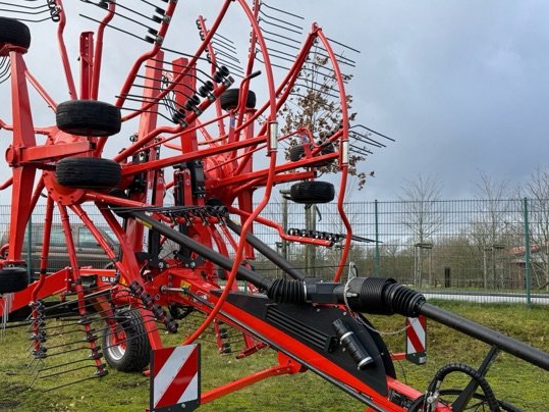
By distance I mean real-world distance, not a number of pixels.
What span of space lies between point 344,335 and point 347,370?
0.20 meters

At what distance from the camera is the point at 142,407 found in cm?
548

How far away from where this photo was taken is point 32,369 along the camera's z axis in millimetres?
6906

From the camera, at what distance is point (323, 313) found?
344 centimetres

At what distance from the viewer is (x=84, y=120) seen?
13.3 feet

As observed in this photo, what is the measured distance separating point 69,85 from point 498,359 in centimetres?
615

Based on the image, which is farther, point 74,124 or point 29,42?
point 29,42

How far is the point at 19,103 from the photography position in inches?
211

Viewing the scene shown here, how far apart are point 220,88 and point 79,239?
9.01m

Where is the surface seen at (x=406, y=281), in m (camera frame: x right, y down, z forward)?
(2.52, 1.46, 11.84)

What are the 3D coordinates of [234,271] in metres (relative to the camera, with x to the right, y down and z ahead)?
(-0.23, 0.37, 3.40)

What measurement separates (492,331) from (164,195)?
10.8 ft

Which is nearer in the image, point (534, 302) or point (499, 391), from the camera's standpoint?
point (499, 391)

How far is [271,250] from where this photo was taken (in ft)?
16.6

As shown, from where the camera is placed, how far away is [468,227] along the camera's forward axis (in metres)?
11.7

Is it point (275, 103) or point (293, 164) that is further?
point (293, 164)

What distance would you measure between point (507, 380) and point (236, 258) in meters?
4.67

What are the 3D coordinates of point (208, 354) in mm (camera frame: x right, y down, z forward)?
(-896, 2003, 8092)

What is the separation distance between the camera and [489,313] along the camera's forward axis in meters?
10.1

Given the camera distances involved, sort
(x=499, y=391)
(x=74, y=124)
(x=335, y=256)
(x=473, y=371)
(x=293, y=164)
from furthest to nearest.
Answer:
1. (x=335, y=256)
2. (x=499, y=391)
3. (x=293, y=164)
4. (x=74, y=124)
5. (x=473, y=371)

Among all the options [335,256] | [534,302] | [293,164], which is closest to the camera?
[293,164]

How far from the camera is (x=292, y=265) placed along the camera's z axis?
487 cm

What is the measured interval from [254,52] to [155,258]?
1781mm
